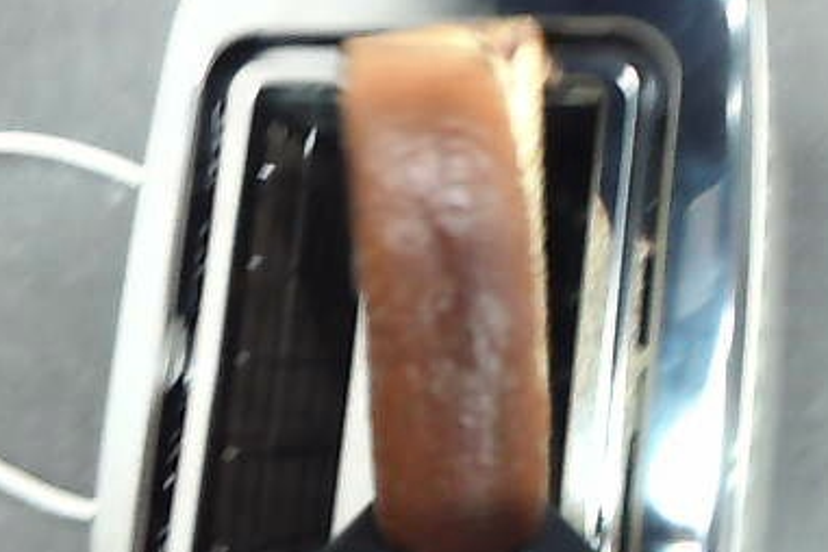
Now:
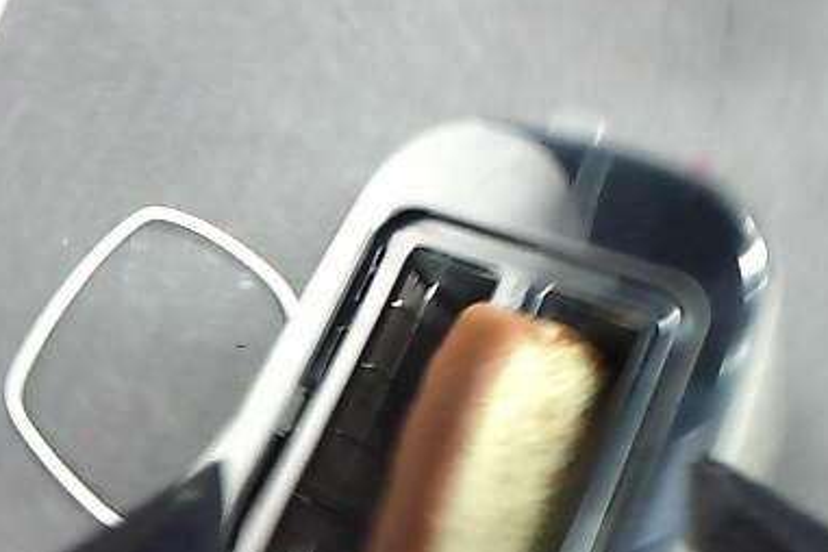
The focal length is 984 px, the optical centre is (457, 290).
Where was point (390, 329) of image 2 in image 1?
[268, 208]
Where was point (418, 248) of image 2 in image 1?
[265, 92]
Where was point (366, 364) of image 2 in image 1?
[249, 263]
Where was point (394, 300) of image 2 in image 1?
[259, 171]
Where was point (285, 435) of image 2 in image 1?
[180, 386]
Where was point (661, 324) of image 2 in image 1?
[623, 86]
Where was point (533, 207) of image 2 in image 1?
out of view
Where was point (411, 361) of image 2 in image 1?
[317, 235]
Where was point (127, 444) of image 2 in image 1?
[50, 417]
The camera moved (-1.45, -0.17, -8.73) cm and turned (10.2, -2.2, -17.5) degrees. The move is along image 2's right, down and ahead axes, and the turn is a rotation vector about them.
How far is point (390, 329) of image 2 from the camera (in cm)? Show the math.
Same point in image 1: (268, 208)
Lens distortion: small
With the camera's turn undone = (268, 208) rotated by (-10.2, 2.2, 17.5) degrees = (314, 334)
Shift in x = 314 - 390 = -76 px
Pixels from centre = 314 - 457 = -143 px
Depth = (focal length × move right - pixels from centre × move ahead) / shift = (984 × (-1.45) - (-143) × (-8.73)) / (-76) = (-1426.8 - 1248.39) / (-76) = -2675.19 / (-76) = 35.2 cm
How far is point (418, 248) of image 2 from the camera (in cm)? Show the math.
Same point in image 1: (265, 92)
Lens distortion: small
With the camera's turn undone = (265, 92) rotated by (-10.2, 2.2, 17.5) degrees = (348, 227)
Shift in x = 348 - 418 = -70 px
Pixels from centre = 348 - 457 = -109 px
Depth = (focal length × move right - pixels from centre × move ahead) / shift = (984 × (-1.45) - (-109) × (-8.73)) / (-70) = (-1426.8 - 951.57) / (-70) = -2378.37 / (-70) = 34.0 cm
